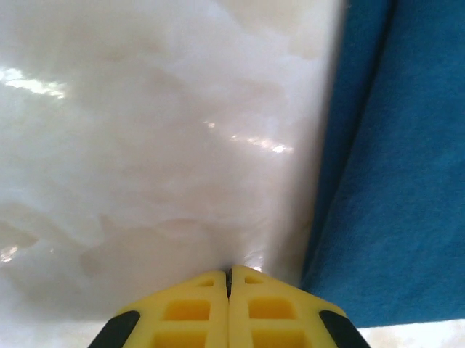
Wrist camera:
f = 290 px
Prompt: Does the navy cloth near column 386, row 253 lie on the left-hand or right-hand side of the gripper?
Response: Right.

Prompt: Let me know the depth of the navy cloth. A rough figure will do.
Response: 4 inches.

